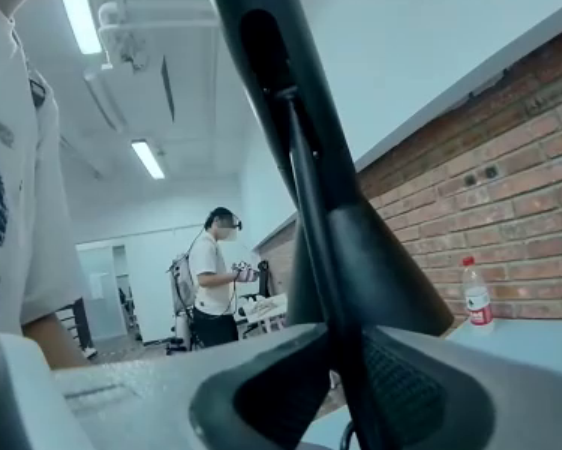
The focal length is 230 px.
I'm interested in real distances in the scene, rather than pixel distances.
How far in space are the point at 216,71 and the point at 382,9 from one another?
2056 millimetres

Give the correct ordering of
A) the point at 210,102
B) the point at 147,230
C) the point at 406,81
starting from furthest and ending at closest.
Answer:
the point at 147,230
the point at 210,102
the point at 406,81

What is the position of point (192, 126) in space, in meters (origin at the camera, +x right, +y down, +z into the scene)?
(-1.248, -1.305, 2.981)

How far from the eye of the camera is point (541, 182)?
1.009 feet

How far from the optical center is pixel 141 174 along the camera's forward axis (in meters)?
4.026

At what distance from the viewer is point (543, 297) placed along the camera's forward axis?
324 millimetres

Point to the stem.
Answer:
[307, 212]

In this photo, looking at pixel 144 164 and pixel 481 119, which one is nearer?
pixel 481 119

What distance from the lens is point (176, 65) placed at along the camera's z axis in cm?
196.6

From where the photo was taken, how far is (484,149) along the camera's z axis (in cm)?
44.2

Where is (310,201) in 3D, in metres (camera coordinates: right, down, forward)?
(0.014, -0.011, 0.109)

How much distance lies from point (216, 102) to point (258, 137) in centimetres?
72.2

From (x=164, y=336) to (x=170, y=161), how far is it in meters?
3.103

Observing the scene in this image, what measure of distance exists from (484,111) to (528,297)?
0.545m

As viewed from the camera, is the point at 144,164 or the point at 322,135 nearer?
the point at 322,135

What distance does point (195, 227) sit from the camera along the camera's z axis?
14.563 ft

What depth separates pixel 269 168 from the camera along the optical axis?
2251 mm

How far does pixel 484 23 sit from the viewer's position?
26.0 centimetres
